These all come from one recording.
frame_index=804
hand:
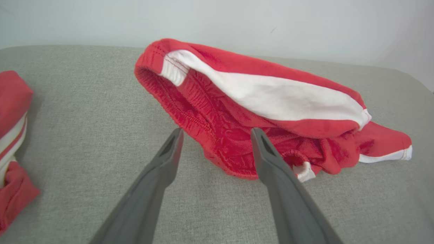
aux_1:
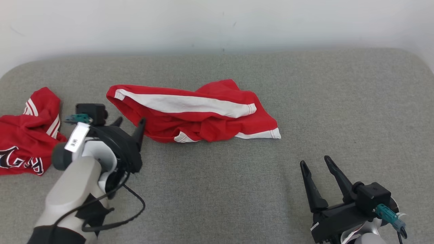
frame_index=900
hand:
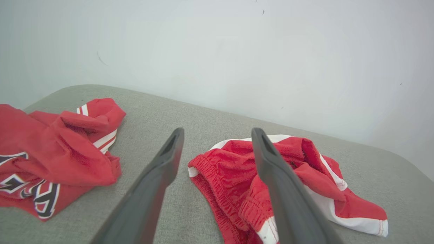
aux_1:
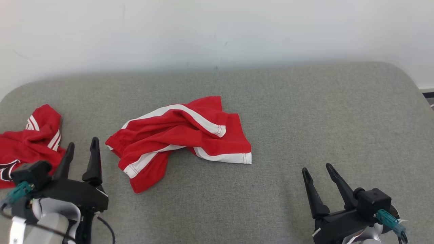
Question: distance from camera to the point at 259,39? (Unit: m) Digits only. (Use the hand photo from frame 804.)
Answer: 0.437

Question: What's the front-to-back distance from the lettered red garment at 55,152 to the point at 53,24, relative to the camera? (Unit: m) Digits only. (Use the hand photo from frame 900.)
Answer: 0.227

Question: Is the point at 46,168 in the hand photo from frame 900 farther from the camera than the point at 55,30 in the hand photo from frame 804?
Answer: no

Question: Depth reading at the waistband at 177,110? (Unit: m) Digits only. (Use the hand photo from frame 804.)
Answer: 0.130

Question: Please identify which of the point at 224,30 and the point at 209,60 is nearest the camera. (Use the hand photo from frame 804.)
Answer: point at 209,60

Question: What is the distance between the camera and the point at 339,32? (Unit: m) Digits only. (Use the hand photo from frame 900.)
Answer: 0.446

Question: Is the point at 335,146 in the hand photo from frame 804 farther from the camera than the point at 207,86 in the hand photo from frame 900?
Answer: no

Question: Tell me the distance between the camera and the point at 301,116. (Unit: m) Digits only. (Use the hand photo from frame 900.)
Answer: 0.596

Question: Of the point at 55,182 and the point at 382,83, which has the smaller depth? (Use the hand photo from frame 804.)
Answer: point at 55,182

